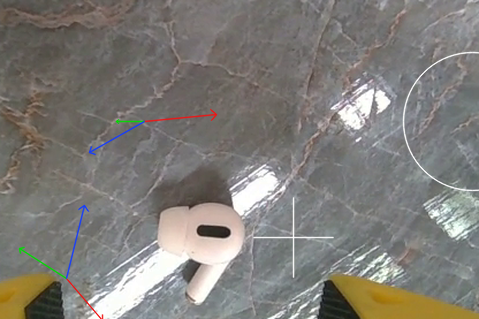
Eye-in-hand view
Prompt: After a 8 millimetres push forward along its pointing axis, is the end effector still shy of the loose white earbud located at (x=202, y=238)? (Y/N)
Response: Y

